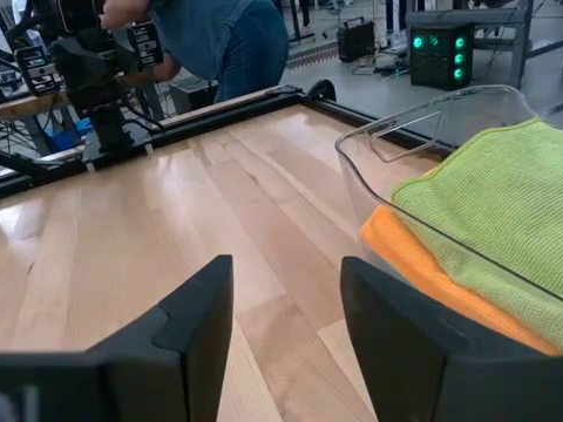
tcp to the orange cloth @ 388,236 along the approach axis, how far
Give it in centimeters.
Around 17.0 centimeters forward.
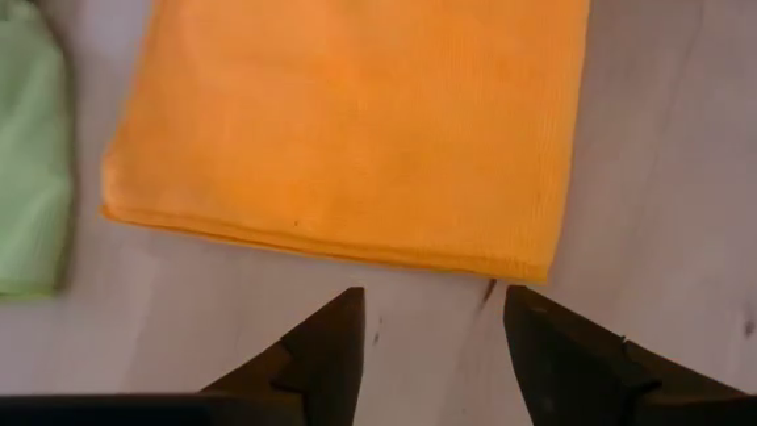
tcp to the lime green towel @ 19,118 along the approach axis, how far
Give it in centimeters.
Around 11.2 centimeters forward.
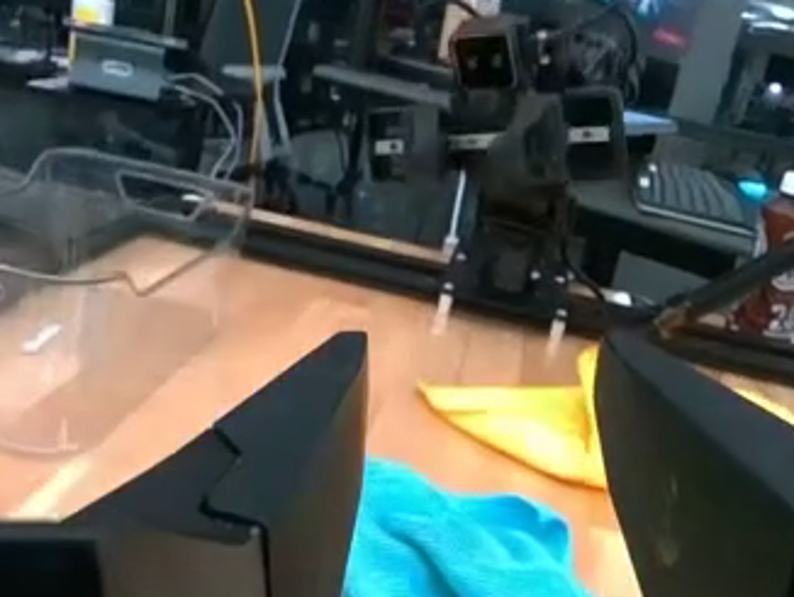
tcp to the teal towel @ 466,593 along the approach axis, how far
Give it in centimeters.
Around 17.3 centimeters forward.
